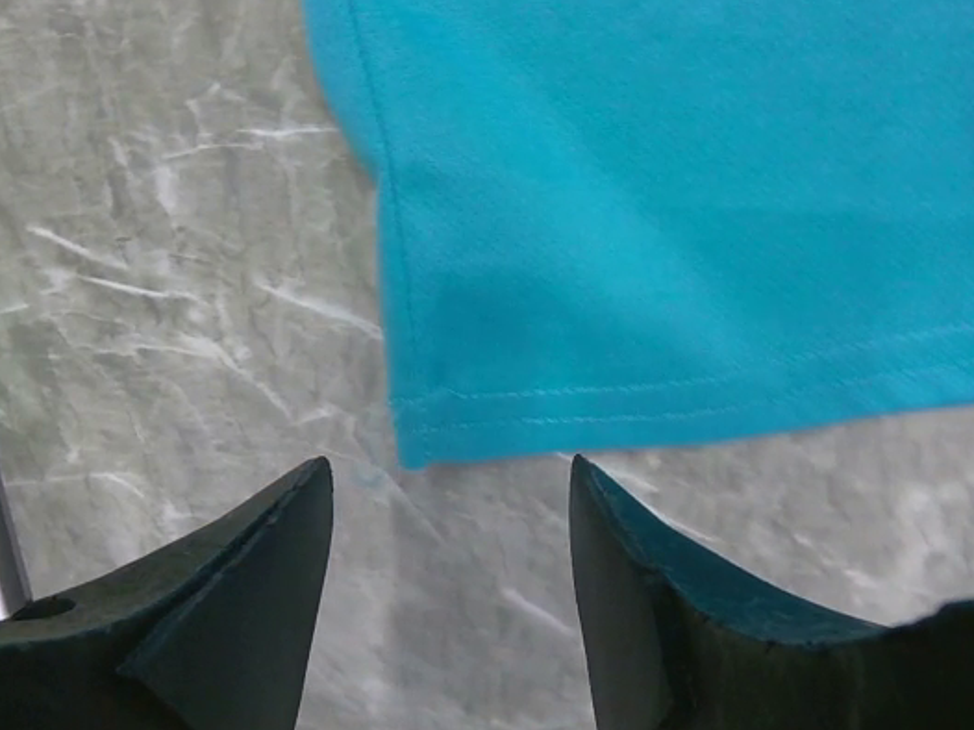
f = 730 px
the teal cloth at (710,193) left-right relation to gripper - right
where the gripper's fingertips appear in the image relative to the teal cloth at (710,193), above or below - below
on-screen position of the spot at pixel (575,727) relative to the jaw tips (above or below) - below
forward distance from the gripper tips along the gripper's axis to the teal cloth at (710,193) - 50 millimeters
